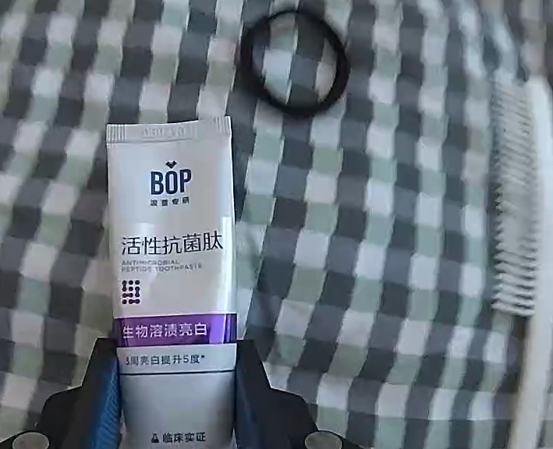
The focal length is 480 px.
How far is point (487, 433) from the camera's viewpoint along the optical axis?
0.488 feet

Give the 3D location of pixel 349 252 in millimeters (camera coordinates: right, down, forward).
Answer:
(24, 9, 155)

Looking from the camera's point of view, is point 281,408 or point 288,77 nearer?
point 281,408

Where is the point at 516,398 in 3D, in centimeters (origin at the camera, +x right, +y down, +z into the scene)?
(9.1, 6.2, 15.4)

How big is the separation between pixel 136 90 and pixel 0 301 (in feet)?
0.274

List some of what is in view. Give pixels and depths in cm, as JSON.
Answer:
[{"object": "toothpaste tube", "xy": [175, 276], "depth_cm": 11.3}]

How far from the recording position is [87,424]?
0.265 ft

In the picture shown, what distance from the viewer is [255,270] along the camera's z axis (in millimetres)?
149

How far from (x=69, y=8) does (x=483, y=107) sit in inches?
6.42

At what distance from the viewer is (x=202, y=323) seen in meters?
0.112

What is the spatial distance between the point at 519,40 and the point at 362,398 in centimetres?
16.6

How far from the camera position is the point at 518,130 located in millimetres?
177

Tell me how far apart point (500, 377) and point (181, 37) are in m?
0.166

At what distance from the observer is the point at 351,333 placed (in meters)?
0.149

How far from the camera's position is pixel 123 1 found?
0.516 ft

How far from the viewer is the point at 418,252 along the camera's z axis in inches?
6.20

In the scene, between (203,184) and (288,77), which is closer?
(203,184)
